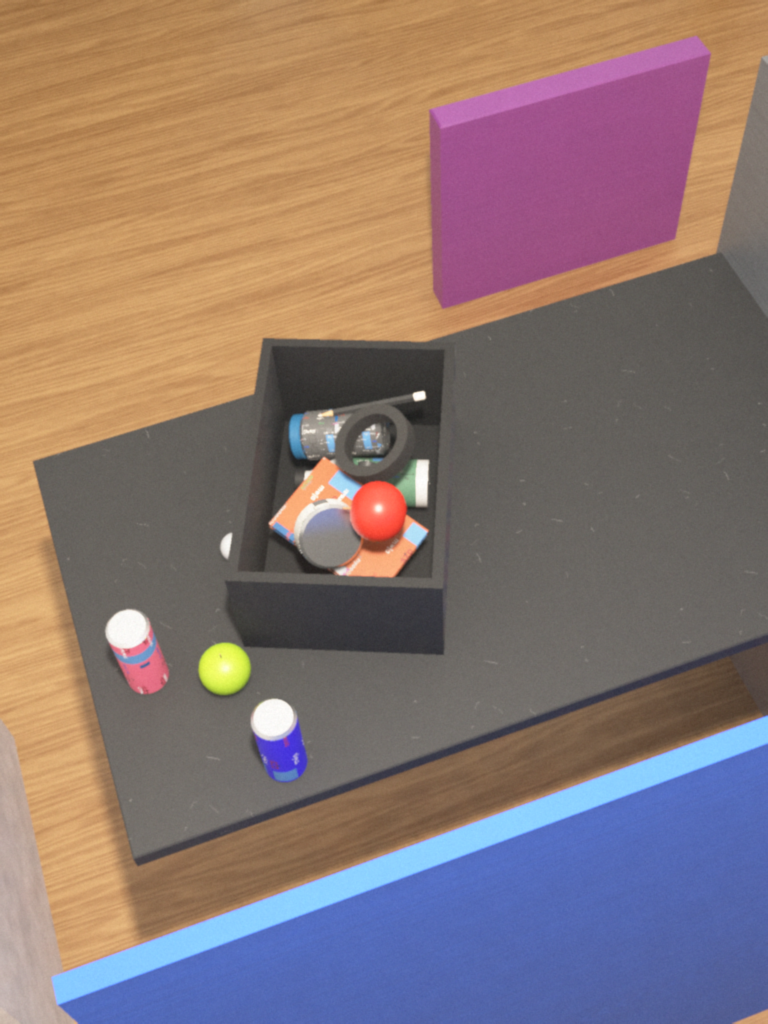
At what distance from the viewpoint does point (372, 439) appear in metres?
1.724

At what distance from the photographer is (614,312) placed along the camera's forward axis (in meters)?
1.975

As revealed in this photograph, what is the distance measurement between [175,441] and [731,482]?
0.788 m

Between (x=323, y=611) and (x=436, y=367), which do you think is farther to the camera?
(x=436, y=367)

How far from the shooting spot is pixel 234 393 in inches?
116.17

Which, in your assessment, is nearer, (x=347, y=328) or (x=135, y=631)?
(x=135, y=631)

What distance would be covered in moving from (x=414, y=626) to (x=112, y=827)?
3.447 feet

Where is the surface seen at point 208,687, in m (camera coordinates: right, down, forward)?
(-0.219, 0.219, 1.621)

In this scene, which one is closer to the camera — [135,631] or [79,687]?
[135,631]

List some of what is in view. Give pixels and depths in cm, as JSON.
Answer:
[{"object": "pencil", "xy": [386, 402], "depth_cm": 172.6}]

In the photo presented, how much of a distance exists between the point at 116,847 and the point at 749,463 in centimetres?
133.4

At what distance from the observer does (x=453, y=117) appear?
2.625m

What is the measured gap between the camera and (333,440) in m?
1.736

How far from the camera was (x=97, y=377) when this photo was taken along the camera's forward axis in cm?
299.6

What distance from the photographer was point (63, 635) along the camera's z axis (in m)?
2.625

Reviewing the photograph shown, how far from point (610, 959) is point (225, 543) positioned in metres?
0.713

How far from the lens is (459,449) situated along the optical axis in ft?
6.059

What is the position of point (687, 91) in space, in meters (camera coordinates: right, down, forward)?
(0.647, -0.896, 2.767)
